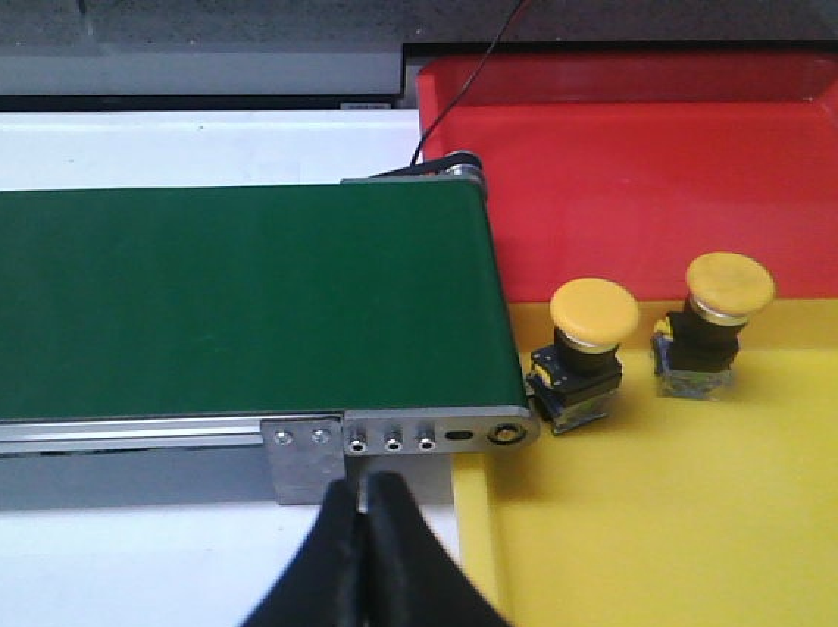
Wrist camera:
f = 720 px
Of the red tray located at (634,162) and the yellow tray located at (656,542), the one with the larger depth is the red tray.
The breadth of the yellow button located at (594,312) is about 3.7 cm.
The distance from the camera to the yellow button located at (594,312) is 31.6 cm.
